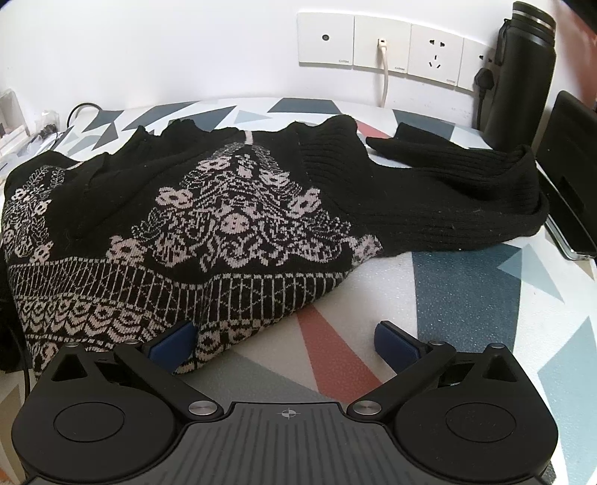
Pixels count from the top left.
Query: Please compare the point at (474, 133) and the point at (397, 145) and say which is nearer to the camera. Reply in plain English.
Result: Going with the point at (397, 145).
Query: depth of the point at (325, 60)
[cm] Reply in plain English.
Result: I'd say 33.7 cm.
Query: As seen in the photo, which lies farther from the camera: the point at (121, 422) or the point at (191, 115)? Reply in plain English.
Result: The point at (191, 115), by depth.
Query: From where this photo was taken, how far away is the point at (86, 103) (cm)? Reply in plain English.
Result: I'd estimate 42.0 cm.
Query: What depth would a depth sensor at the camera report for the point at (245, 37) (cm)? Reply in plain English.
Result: That's 32.2 cm.
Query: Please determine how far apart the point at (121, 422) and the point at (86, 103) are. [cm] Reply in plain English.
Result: Estimated: 68.0 cm.
